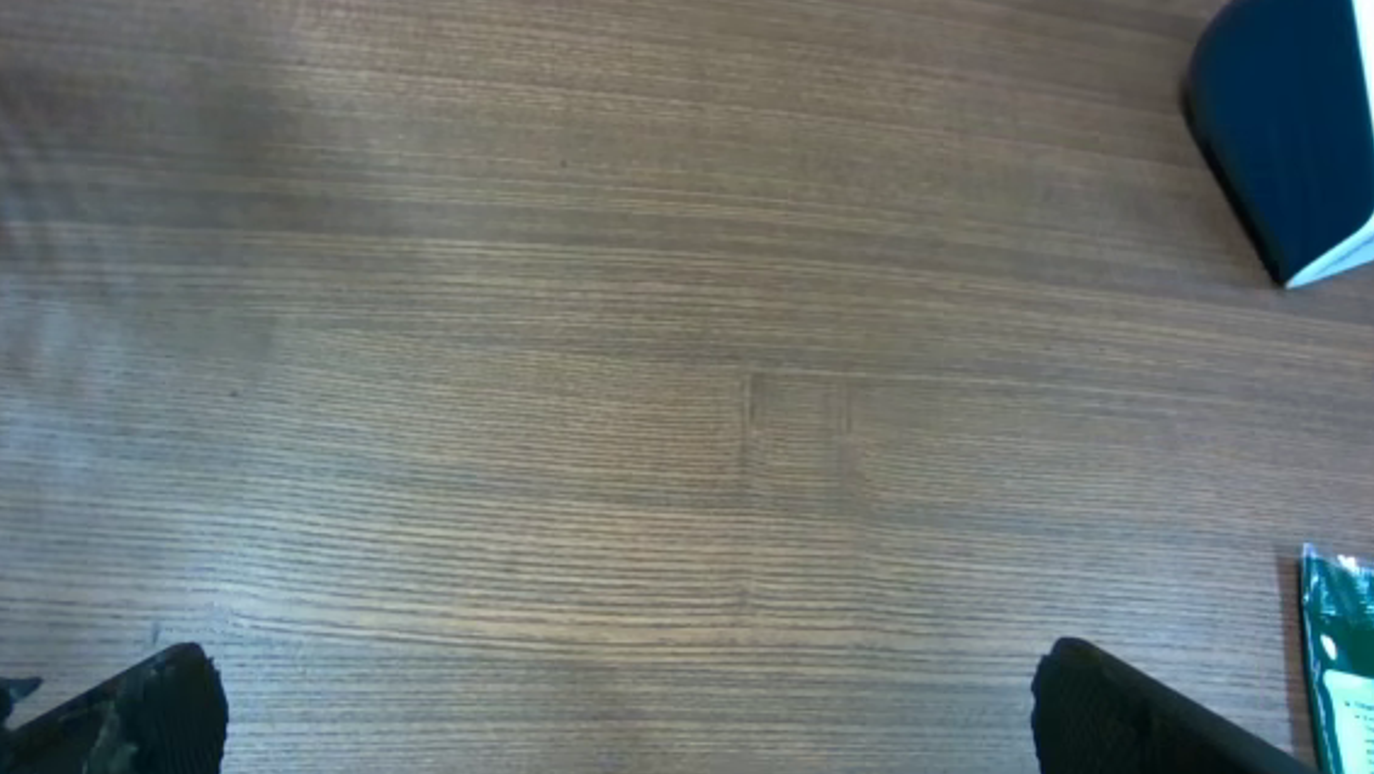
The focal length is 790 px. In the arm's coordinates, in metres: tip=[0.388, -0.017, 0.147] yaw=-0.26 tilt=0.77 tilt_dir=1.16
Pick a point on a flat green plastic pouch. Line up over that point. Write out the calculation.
Flat green plastic pouch: pixel (1360, 675)
Going straight down, the gripper lands at: (558, 668)
Offset right in the image ≈ 0.289 m
Offset up in the image ≈ -0.002 m
Image right, in the arm's axes = (cos(yaw), sin(yaw)) = (cos(-0.26), sin(-0.26)) = (0.966, -0.257)
Image up, in the arm's axes = (-sin(yaw), cos(yaw)) = (0.257, 0.966)
Move = offset right × image right + offset up × image up = 0.289 × (0.966, -0.257) + (-0.002) × (0.257, 0.966) = (0.279, -0.076) m
New position = tip + move = (0.388, -0.017) + (0.279, -0.076) = (0.667, -0.093) m
Length of the move = √(0.279² + (-0.076)²) = 0.289 m
Lined up before the move (within 0.02 m)? 0.289 ≥ 0.02, so no
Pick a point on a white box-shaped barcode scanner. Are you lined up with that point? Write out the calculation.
White box-shaped barcode scanner: pixel (1314, 115)
Going straight down, the gripper lands at: (558, 668)
Offset right in the image ≈ 0.267 m
Offset up in the image ≈ 0.194 m
Image right, in the arm's axes = (cos(yaw), sin(yaw)) = (cos(-0.26), sin(-0.26)) = (0.966, -0.257)
Image up, in the arm's axes = (-sin(yaw), cos(yaw)) = (0.257, 0.966)
Move = offset right × image right + offset up × image up = 0.267 × (0.966, -0.257) + 0.194 × (0.257, 0.966) = (0.308, 0.119) m
New position = tip + move = (0.388, -0.017) + (0.308, 0.119) = (0.696, 0.102) m
Length of the move = √(0.308² + 0.119²) = 0.330 m
Lined up (within 0.02 m)? 0.330 ≥ 0.02, so no
